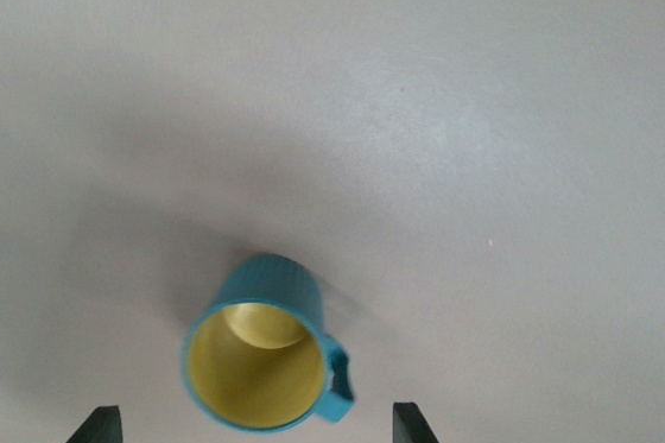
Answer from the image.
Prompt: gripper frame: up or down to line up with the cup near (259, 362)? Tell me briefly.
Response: The gripper should go down.

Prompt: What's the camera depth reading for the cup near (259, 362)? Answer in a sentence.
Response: Measured from the camera, the cup near (259, 362) is 12.3 inches away.

